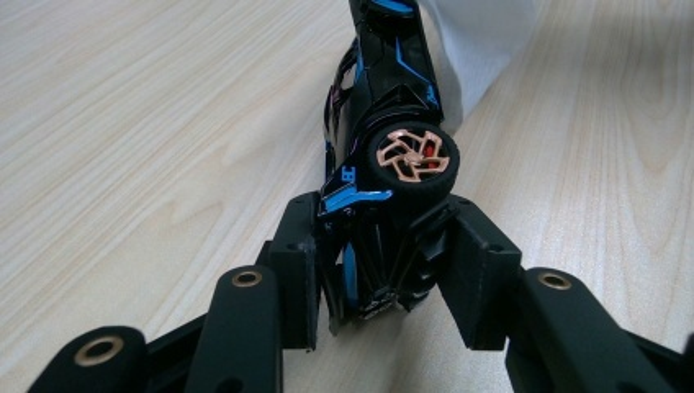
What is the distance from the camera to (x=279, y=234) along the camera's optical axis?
0.079 m

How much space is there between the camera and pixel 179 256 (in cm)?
14.6

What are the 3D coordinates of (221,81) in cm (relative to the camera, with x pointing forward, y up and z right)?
(21.7, 7.1, -7.7)

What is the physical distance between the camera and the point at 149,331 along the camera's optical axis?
12.7cm

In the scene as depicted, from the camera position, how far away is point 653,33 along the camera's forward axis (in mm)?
217

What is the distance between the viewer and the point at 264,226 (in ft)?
0.498

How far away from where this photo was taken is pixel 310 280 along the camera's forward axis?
0.075 metres

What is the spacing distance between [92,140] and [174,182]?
64 millimetres

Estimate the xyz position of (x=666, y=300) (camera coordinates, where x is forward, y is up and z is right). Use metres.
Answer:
(0.123, -0.036, 0.112)

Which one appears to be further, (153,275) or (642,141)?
(642,141)

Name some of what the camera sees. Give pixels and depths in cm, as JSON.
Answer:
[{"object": "black toy car", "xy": [385, 105], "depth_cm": 8.9}]

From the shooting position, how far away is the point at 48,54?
24.8 centimetres

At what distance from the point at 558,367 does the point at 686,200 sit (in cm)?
14.6

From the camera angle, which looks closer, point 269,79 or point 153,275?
point 153,275

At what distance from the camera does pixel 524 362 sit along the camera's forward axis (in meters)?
0.067

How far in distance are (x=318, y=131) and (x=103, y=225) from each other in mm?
108

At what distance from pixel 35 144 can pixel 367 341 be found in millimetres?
206
